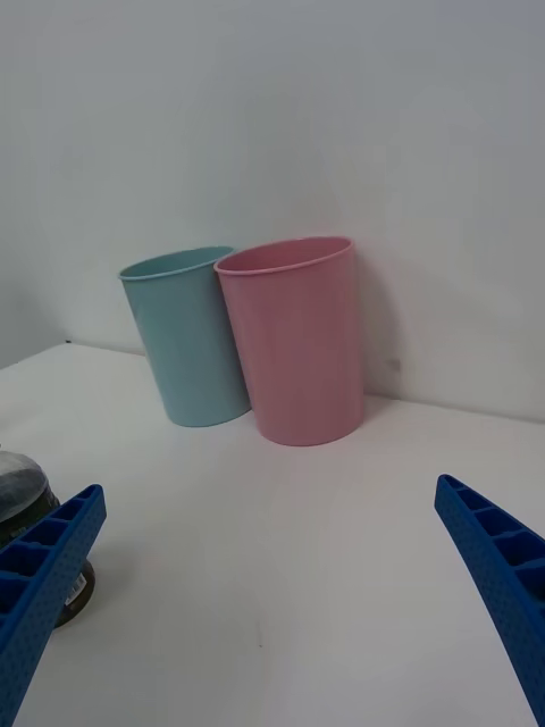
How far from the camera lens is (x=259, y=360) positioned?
51.3 centimetres

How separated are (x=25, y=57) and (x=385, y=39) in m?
0.665

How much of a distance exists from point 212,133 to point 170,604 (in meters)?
0.571

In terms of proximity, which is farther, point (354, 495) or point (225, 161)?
point (225, 161)

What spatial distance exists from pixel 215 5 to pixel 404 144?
0.957ft

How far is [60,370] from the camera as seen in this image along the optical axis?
3.092ft

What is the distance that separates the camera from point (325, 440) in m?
0.540

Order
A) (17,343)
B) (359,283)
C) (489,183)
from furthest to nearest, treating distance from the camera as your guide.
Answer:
1. (17,343)
2. (359,283)
3. (489,183)

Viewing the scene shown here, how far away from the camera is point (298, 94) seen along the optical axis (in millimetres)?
514

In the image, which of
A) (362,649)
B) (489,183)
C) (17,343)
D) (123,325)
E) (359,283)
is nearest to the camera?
(362,649)

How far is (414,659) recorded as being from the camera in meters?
0.298

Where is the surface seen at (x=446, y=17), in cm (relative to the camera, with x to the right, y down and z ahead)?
(16.3, -31.9, 40.3)

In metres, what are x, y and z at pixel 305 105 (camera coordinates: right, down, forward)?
(0.044, -0.304, 0.514)

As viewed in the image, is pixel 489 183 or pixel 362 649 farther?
pixel 489 183

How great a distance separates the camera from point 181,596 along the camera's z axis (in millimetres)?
378

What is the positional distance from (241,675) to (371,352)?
413mm

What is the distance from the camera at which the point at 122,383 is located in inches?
32.45

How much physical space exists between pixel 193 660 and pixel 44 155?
0.906 meters

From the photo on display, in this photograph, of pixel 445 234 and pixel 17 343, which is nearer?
pixel 445 234

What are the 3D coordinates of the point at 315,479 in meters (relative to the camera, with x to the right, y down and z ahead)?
(0.051, 0.122, 0.484)

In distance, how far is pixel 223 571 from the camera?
0.394 m

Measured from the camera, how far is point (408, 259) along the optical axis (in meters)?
0.524

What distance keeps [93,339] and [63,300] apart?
125 millimetres
